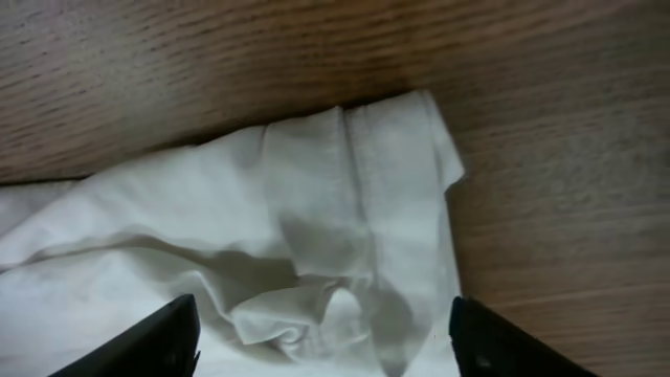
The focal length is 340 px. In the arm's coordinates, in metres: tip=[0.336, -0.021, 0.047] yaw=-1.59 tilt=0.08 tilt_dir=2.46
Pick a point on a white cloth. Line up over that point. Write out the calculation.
White cloth: pixel (280, 220)
Where the gripper would land: (337, 224)
Gap right in the picture ≈ -0.023 m
Gap up in the picture ≈ 0.001 m
Picture right, in the arm's axes = (cos(yaw), sin(yaw)) = (cos(-1.59), sin(-1.59)) = (-0.019, -1.000)
Picture up, in the arm's axes = (-sin(yaw), cos(yaw)) = (1.000, -0.019)
Move = gap right · picture right + gap up · picture up = -0.023 · (-0.019, -1.000) + 0.001 · (1.000, -0.019) = (0.001, 0.023) m
Goal = tip + move = (0.336, -0.021) + (0.001, 0.023) = (0.337, 0.002) m
Length of the move = √(0.001² + 0.023²) = 0.023 m
Lined up before the move (within 0.02 m)? 0.023 ≥ 0.02, so no
